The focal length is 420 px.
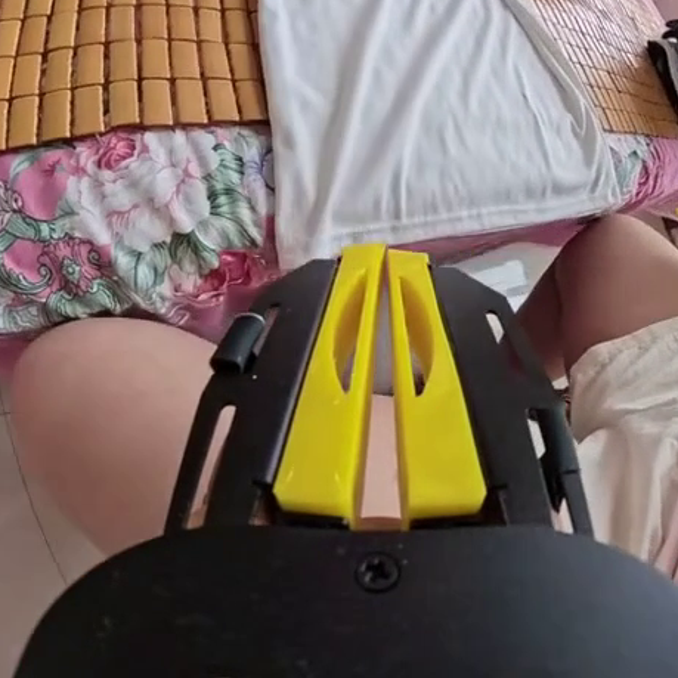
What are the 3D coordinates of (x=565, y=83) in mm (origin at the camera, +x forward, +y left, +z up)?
(397, -278, 307)

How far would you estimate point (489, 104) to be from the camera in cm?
35.3

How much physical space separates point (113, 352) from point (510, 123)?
406 millimetres

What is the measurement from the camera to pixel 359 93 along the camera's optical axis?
299 mm

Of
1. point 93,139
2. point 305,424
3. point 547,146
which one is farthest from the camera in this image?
point 547,146

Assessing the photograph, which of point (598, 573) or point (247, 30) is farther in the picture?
point (247, 30)

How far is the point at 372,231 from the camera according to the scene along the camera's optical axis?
1.025ft

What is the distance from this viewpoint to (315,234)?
28.5 centimetres

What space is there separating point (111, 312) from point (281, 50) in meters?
0.231

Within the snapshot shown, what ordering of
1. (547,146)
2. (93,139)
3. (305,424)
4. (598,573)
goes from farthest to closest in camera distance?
(547,146)
(93,139)
(305,424)
(598,573)

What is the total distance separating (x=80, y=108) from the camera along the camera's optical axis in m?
0.221

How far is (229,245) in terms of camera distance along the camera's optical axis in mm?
276

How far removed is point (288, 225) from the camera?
27.9 centimetres

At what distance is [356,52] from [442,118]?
0.323 ft

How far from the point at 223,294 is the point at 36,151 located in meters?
0.163

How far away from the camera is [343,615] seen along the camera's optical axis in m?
0.050

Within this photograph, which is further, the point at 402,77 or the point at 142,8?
the point at 402,77

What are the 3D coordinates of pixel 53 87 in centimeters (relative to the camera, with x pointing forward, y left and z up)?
(21.4, 20.3, 15.5)

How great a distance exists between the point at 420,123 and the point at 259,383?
316 mm

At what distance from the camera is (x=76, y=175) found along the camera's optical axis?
224mm

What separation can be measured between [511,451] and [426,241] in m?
0.297

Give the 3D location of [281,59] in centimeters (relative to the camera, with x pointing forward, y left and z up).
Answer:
(27.0, 5.0, 20.8)

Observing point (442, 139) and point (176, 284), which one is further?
point (442, 139)
